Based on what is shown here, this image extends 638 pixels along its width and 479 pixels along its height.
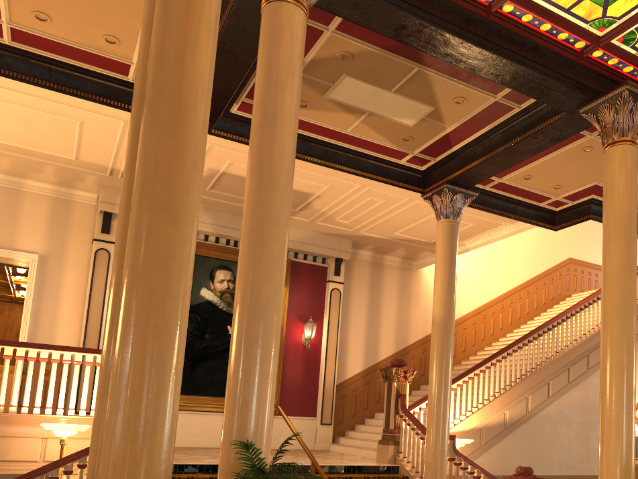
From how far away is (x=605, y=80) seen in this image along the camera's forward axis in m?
6.65

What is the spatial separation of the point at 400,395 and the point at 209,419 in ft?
14.3

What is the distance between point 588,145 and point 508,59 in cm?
282

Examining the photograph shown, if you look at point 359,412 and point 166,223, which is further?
point 359,412

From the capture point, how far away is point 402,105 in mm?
7751

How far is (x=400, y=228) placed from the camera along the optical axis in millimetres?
12559

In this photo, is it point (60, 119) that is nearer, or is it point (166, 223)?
point (166, 223)

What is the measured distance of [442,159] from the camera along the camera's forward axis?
29.6ft

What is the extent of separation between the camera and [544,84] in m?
6.47

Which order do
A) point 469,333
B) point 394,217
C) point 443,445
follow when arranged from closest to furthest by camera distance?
point 443,445, point 394,217, point 469,333

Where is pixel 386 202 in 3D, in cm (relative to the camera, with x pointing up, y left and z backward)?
(67, -126, -1125)

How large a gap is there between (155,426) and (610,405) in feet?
15.4

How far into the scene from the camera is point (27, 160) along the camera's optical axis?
1085 centimetres

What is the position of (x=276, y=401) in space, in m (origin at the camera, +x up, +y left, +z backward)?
(-3.45, 0.90, -12.24)

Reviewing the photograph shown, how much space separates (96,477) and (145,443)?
930mm

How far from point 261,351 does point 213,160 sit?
656cm

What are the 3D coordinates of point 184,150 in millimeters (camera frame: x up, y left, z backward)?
(454, 716, -3328)

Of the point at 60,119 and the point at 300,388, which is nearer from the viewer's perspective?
the point at 60,119

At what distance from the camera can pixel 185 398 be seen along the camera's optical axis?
37.9 ft

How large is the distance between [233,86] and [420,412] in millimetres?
5947

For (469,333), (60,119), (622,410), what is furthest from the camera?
(469,333)

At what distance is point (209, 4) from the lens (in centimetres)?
363

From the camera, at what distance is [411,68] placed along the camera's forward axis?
701cm
